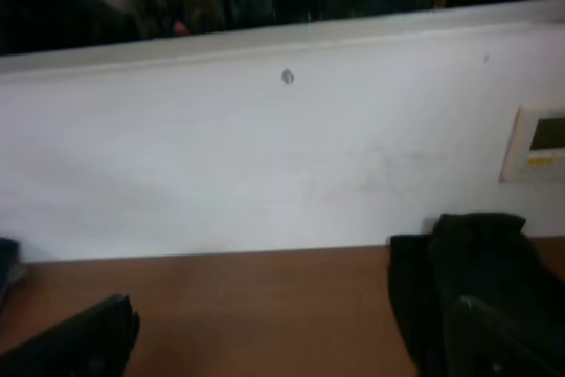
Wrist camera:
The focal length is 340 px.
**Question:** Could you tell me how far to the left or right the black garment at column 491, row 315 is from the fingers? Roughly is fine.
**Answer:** 5 centimeters right

